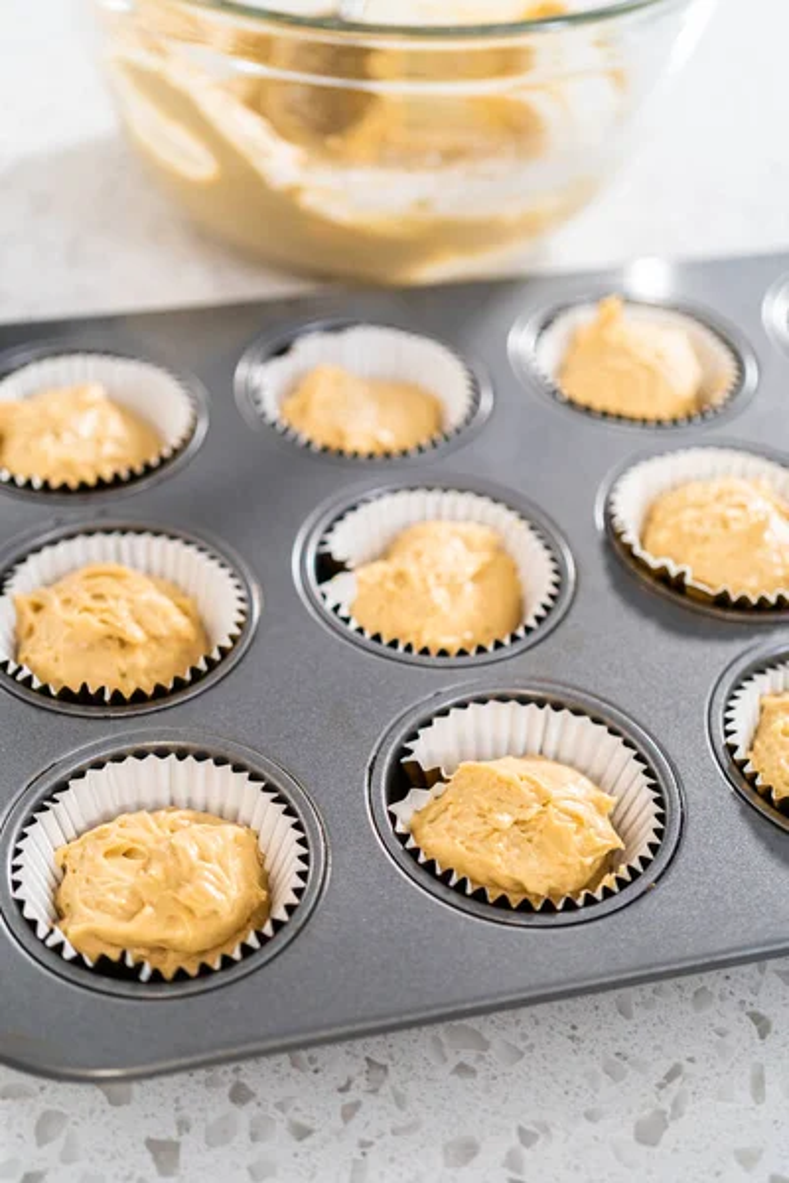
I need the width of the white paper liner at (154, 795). 69 millimetres.
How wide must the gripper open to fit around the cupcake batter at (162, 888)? 49 millimetres.
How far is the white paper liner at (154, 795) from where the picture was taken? 493 millimetres.
